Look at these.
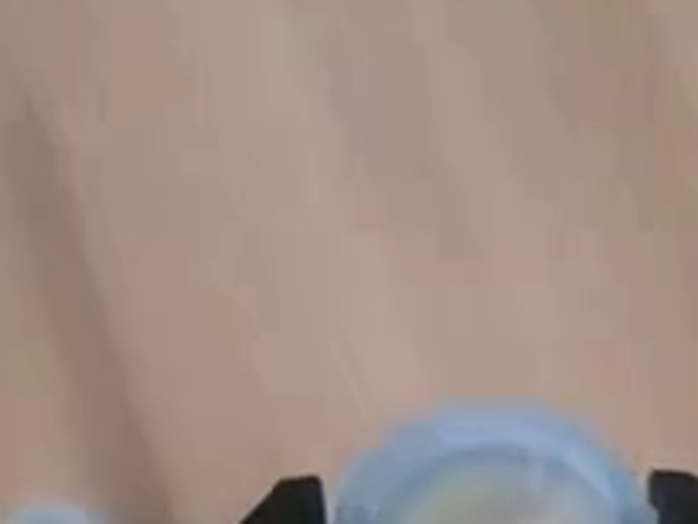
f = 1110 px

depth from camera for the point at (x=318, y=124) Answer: 255mm
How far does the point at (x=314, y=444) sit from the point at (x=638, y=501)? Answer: 141mm
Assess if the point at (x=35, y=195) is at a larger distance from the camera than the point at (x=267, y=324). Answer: Yep
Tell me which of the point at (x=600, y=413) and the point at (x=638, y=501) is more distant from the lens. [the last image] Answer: The point at (x=600, y=413)
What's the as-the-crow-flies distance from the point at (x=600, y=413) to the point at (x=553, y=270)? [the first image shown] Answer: 33mm
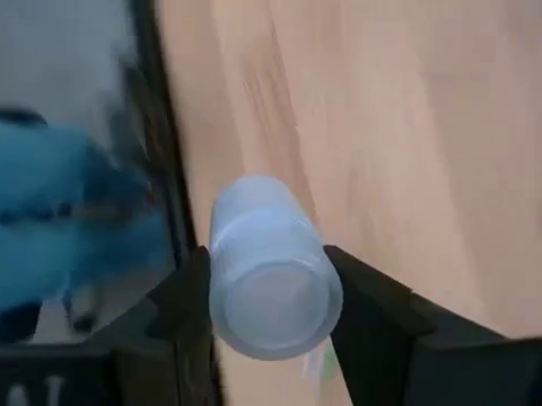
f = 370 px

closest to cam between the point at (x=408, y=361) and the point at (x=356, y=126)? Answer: The point at (x=408, y=361)
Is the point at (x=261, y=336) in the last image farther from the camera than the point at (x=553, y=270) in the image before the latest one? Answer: Nope
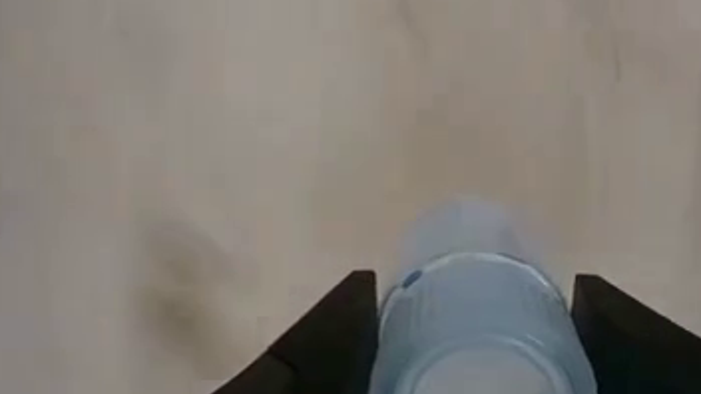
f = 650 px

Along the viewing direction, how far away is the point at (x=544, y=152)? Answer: 202mm
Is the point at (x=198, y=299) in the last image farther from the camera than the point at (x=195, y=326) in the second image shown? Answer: Yep
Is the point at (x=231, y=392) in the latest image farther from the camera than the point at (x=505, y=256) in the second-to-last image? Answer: Nope
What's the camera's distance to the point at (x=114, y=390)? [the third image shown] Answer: 224mm
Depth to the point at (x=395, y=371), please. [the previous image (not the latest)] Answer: 69mm
